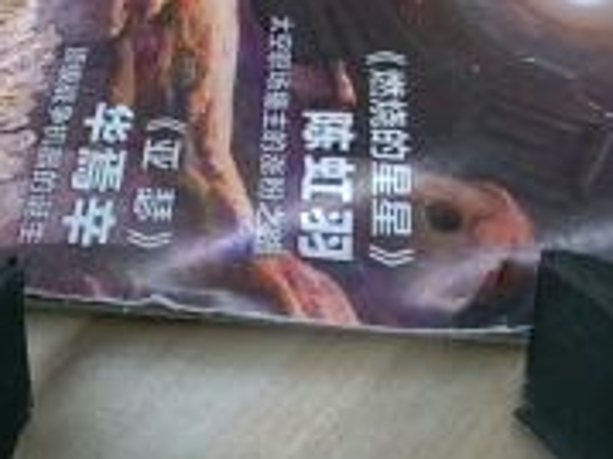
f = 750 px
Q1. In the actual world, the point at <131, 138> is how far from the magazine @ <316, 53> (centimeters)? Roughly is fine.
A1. Roughly 3 centimeters.

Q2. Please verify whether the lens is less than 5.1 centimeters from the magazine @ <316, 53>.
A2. No.

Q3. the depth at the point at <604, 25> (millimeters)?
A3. Roughly 129 millimeters.

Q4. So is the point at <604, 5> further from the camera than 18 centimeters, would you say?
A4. No.

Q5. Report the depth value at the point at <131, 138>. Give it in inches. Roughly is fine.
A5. Roughly 4 inches.

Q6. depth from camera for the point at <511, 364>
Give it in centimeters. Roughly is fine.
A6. Roughly 11 centimeters.

